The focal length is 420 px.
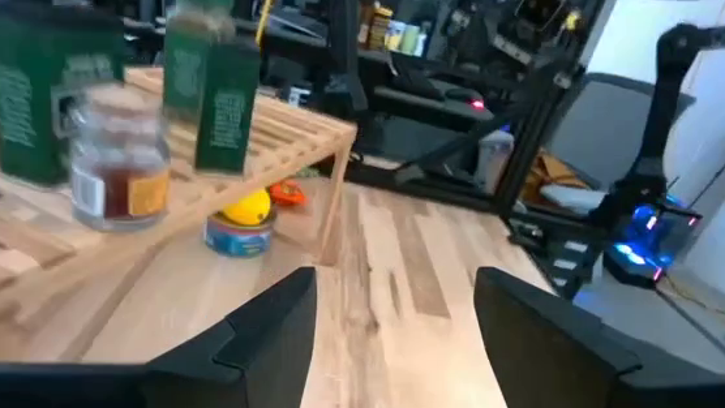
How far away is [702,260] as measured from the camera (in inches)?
99.27

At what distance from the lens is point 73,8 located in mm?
205

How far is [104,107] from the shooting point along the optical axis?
0.570ft

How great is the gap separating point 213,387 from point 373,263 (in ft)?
1.67

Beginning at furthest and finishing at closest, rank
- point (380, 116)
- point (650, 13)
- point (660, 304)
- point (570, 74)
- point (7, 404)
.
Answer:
point (650, 13) > point (660, 304) > point (380, 116) > point (570, 74) > point (7, 404)

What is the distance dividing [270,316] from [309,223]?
1.738 ft

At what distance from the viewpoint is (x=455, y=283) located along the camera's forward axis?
564mm

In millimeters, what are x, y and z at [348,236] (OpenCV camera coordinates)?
(-20, 47, 598)

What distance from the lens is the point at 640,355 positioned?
0.06m

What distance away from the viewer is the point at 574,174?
4.520ft

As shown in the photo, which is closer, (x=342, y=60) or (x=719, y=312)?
(x=342, y=60)

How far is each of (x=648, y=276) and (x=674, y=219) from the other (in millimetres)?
368

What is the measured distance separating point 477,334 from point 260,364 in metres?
0.46

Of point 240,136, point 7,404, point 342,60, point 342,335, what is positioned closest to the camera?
point 7,404

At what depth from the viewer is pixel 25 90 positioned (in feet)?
0.62

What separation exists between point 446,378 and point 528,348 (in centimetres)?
36.2

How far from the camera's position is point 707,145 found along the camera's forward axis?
257.0 cm

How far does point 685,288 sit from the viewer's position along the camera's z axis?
2.28 meters

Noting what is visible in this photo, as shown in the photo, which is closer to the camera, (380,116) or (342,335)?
(342,335)

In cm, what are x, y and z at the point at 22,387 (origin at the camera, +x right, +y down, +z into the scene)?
(-2.8, 1.5, 3.3)

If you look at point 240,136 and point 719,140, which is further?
point 719,140

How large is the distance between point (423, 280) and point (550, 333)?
19.17 inches

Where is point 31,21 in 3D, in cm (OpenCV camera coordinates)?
(-14.7, -8.1, 18.1)
